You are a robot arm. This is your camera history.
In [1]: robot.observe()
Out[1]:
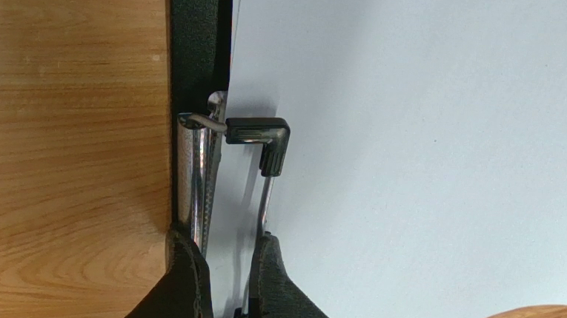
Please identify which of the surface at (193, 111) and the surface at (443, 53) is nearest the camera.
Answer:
surface at (193, 111)
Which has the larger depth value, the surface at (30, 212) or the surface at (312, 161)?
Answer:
surface at (312, 161)
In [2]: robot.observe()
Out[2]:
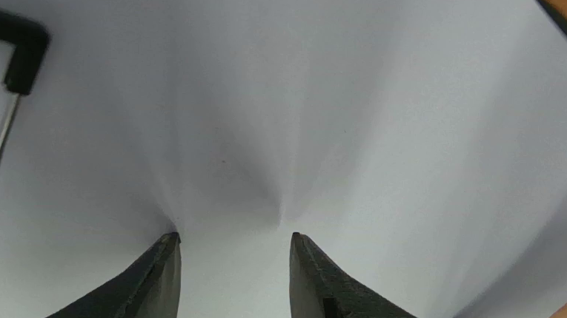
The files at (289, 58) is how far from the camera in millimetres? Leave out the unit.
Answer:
128
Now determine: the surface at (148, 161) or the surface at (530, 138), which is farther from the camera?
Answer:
surface at (530, 138)
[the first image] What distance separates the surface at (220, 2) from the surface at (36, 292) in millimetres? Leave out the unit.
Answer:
106
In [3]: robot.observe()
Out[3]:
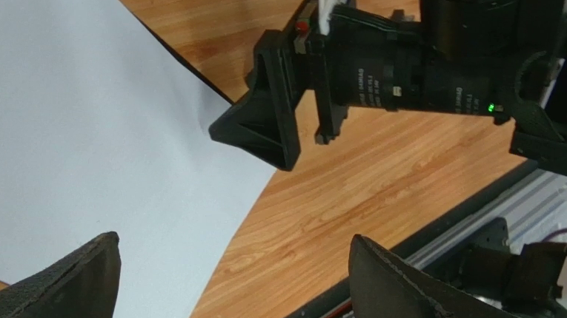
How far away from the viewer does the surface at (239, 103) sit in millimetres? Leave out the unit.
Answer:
345
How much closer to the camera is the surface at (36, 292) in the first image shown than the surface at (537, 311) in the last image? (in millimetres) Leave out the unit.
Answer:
389
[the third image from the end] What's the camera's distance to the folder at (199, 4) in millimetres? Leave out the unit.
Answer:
108
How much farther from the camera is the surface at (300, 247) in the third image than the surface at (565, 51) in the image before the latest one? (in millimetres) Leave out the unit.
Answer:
317
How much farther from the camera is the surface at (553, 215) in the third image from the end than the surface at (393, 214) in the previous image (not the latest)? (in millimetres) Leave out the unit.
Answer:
54
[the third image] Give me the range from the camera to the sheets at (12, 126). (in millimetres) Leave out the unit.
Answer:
316
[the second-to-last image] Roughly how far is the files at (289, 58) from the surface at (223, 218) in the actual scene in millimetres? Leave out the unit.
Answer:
54
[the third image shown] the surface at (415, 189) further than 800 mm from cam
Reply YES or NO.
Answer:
NO
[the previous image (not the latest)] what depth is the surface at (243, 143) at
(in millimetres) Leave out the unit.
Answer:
138
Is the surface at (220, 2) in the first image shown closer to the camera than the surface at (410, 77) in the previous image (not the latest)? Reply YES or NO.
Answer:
YES
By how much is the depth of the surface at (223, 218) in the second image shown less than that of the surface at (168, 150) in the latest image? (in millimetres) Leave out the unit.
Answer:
238
